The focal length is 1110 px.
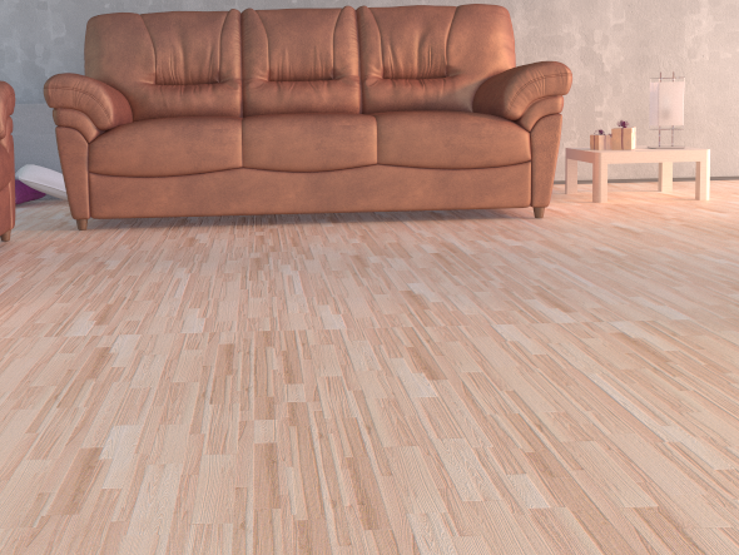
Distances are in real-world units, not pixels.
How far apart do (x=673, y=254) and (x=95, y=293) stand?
183 cm

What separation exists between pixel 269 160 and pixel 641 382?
272cm

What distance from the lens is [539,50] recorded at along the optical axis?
6.36 metres

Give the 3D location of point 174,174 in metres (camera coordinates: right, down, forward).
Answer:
(-0.80, -0.42, 4.53)

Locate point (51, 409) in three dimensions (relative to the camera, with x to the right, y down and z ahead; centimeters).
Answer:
(-55, 23, 190)

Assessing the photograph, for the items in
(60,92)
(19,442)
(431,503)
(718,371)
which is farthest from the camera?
(60,92)

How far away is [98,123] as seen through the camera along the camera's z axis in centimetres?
447

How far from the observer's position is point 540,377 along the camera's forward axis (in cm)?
211

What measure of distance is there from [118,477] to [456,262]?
211 centimetres

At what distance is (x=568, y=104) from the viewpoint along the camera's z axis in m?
6.42

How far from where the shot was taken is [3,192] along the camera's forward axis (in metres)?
4.05

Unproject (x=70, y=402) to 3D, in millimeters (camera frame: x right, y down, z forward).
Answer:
(-529, 223, 1942)

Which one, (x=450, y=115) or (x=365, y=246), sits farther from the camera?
(x=450, y=115)

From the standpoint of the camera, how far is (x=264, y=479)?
156 centimetres

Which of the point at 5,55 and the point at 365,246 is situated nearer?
the point at 365,246

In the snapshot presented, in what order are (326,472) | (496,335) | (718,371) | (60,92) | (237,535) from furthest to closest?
(60,92), (496,335), (718,371), (326,472), (237,535)

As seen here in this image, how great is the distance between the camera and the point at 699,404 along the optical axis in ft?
6.34

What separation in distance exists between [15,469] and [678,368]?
125 centimetres

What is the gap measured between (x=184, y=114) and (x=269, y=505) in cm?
384

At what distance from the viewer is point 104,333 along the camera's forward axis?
2.52m

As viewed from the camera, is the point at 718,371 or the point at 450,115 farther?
the point at 450,115

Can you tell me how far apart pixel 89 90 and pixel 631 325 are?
2.69 meters

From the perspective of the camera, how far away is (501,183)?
468cm
